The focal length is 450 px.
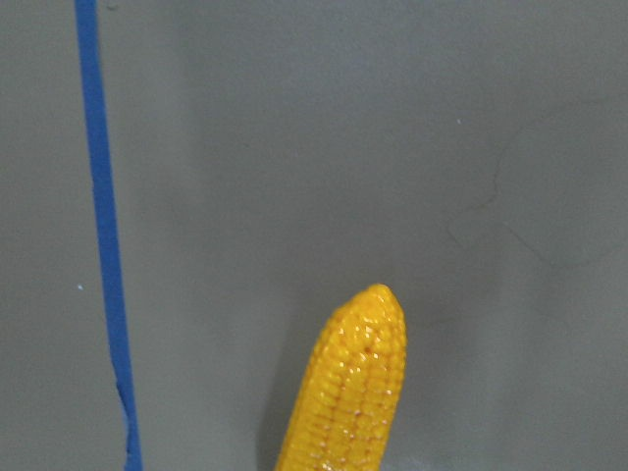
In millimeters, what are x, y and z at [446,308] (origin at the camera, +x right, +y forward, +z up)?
(60, 205, -34)

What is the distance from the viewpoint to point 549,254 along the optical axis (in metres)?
0.198

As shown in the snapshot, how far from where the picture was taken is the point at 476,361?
0.208 metres

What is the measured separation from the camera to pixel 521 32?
184 mm

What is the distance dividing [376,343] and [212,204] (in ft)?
0.311

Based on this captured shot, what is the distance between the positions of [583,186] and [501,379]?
93mm

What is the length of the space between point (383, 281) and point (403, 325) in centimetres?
2.8

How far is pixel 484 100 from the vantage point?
0.190 metres

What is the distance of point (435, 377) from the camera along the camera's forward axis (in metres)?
0.210

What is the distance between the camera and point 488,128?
19.1cm

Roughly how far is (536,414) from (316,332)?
10.9cm

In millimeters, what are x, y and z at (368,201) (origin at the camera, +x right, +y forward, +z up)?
(24, 200, 14)

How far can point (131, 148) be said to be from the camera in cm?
20.5

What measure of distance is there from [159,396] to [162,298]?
0.051 meters

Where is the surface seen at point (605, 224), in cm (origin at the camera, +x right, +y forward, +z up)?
(12.5, 19.4, 0.4)

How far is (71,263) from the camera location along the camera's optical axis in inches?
8.49

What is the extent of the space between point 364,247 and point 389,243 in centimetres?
1.1

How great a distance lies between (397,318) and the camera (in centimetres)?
18.0

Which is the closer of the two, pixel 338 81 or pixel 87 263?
pixel 338 81

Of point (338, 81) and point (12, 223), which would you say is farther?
point (12, 223)
